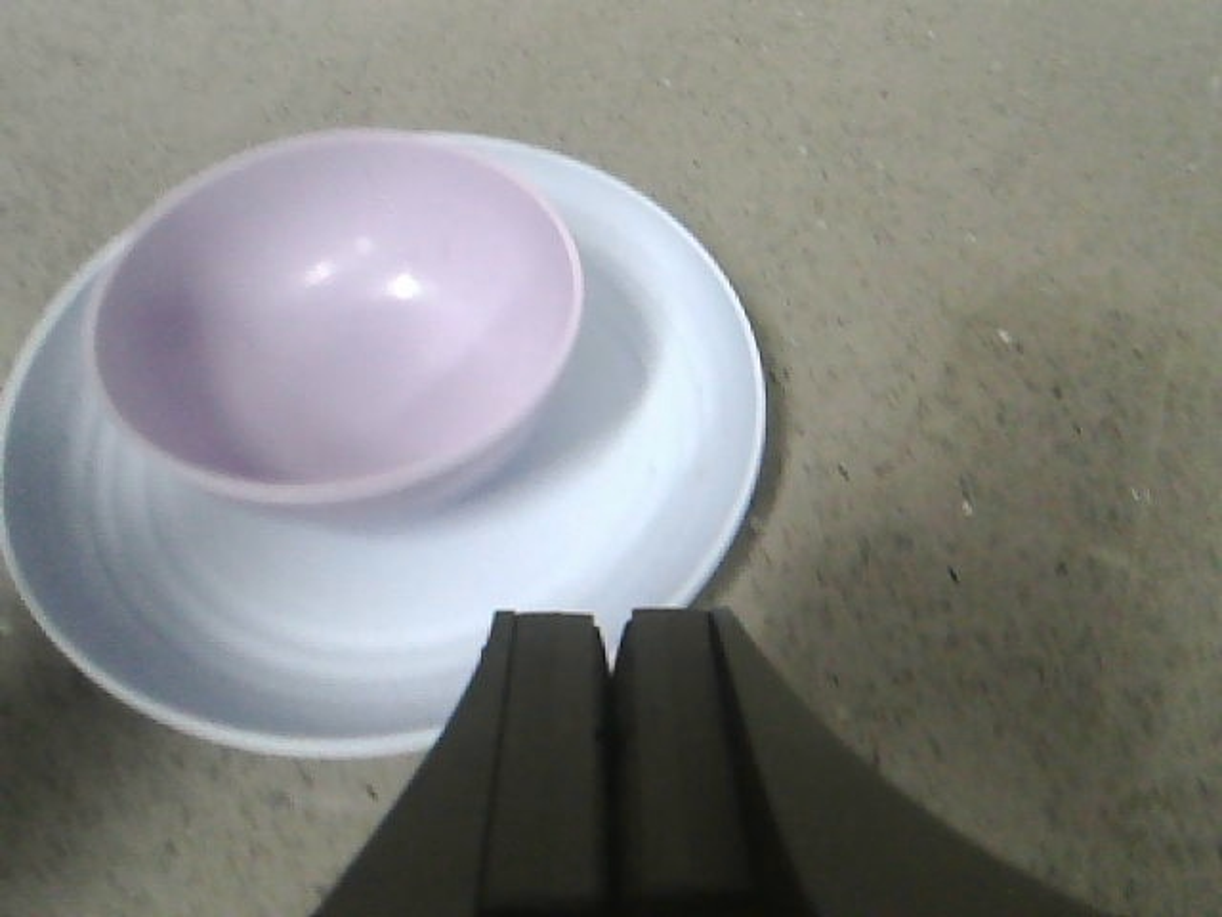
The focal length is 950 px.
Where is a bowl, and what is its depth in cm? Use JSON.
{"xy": [337, 319], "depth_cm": 30.9}
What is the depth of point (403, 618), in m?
0.26
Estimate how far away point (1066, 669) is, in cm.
26.9
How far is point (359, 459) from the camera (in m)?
0.29
